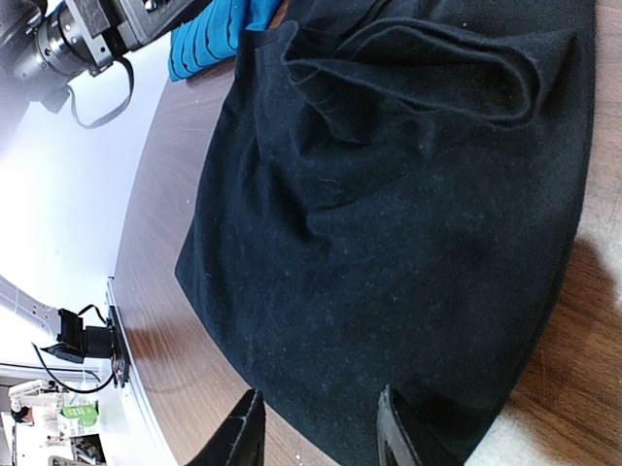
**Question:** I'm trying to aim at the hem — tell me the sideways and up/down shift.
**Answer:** 0.077 metres to the right, then 0.030 metres up

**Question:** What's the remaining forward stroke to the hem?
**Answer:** 0.010 metres

